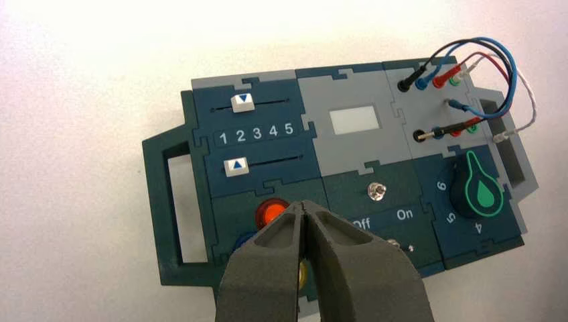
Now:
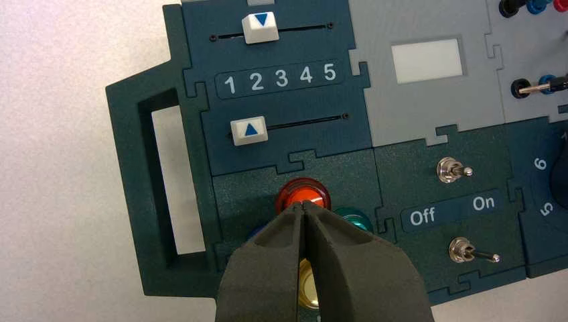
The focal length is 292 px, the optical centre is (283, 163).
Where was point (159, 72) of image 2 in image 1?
[177, 131]
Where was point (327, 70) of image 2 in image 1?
[287, 127]
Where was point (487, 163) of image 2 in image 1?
[404, 186]
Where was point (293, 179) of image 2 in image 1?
[266, 199]
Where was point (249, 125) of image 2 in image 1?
[236, 162]
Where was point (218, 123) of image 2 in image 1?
[215, 162]
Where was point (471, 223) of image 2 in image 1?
[396, 229]
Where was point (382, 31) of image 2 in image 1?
[322, 102]
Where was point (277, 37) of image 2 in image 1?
[253, 108]
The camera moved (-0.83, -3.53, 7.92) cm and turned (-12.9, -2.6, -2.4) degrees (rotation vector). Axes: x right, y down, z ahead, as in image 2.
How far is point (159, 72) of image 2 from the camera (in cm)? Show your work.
Match in image 1: (177, 131)
Lens distortion: small
Corrected for the turn = (177, 131) rotated by (12.9, 2.6, 2.4) degrees = (189, 58)
Shift in x = 189 - 159 = 30 px
Pixels from centre = 189 - 283 = -94 px
Depth = (focal length * move right - pixels from centre * move ahead) / shift = (292 * (-0.83) - (-94) * 7.92) / 30 = (-242.36 - (-744.48)) / 30 = 502.12 / 30 = 16.7 cm
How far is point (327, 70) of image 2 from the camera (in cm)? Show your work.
Match in image 1: (287, 127)
Lens distortion: small
Corrected for the turn = (287, 127) rotated by (12.9, 2.6, 2.4) degrees = (304, 58)
Shift in x = 304 - 327 = -23 px
Pixels from centre = 304 - 283 = 21 px
Depth = (focal length * move right - pixels from centre * move ahead) / shift = (292 * (-0.83) - 21 * 7.92) / (-23) = (-242.36 - 166.32) / (-23) = -408.68 / (-23) = 17.8 cm
